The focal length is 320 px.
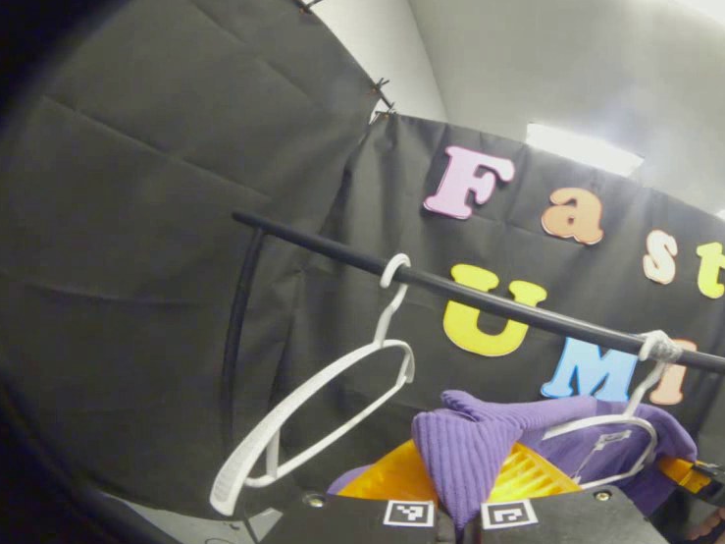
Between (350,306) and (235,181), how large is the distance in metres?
0.631

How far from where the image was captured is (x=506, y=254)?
1.061 m

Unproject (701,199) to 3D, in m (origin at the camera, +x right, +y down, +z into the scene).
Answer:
(3.774, -0.963, 1.859)

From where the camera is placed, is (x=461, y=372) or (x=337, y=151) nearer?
(x=461, y=372)

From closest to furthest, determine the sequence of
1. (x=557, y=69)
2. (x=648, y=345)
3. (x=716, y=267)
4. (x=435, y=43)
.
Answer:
(x=648, y=345) < (x=716, y=267) < (x=557, y=69) < (x=435, y=43)

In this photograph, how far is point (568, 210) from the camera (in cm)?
100.5

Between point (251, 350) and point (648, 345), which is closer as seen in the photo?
point (648, 345)

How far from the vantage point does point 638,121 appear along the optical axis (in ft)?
5.595

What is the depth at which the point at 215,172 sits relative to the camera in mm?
840

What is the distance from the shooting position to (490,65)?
7.151 ft

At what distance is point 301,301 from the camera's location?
3.811 feet

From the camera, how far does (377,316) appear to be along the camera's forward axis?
3.623 feet

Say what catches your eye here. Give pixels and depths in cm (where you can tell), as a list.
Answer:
- purple sweater (528, 440)
- black rail (528, 313): 25.9 cm
- pale ceiling (606, 71): 140.6 cm
- empty white hanger (311, 410)

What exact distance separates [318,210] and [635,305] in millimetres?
1329

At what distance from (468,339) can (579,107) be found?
2899 mm

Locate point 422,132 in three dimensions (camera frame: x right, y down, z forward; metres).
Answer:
(0.244, -0.742, 1.311)

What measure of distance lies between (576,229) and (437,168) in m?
0.648

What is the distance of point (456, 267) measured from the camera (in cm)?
110.9
